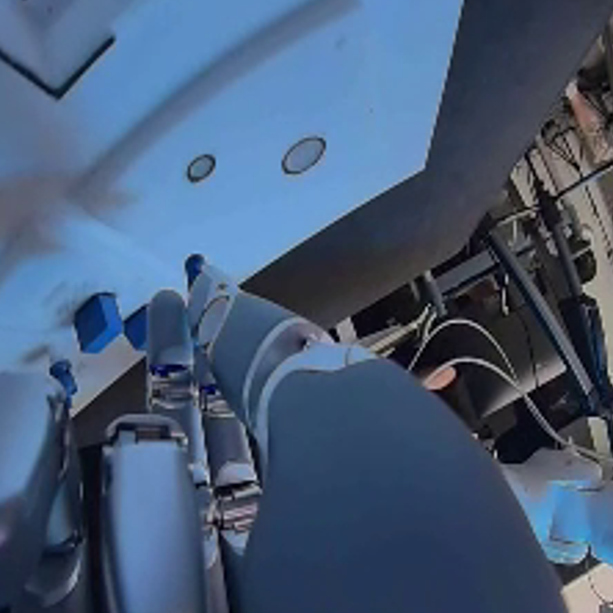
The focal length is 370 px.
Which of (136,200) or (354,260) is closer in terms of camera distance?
(136,200)

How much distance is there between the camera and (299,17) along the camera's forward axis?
0.377 ft

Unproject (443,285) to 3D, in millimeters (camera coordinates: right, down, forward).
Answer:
(512, -77, 1370)

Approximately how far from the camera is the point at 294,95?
0.14 m

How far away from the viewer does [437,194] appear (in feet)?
1.14

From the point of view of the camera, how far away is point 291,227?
0.812 feet

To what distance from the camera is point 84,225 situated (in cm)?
13.7

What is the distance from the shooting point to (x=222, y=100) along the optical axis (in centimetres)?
12.7

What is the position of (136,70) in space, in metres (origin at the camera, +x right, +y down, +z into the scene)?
(-0.049, -0.059, 0.100)

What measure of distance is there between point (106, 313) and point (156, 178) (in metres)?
0.07

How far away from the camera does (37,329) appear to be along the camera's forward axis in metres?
0.17

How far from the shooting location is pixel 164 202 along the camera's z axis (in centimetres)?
15.5

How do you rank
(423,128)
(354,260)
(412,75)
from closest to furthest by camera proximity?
(412,75) → (423,128) → (354,260)

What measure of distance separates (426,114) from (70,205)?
7.45 inches

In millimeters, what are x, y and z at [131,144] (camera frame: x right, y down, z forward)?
(-60, -48, 121)

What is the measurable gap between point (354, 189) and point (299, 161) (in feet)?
0.24

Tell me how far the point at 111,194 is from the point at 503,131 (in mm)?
293

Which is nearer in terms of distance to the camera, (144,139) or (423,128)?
(144,139)

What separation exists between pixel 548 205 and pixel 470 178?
0.42 m

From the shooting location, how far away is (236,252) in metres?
0.23

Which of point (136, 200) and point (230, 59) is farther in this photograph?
point (136, 200)

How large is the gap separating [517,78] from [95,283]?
27.3 centimetres

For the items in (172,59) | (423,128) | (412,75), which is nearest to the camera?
(172,59)
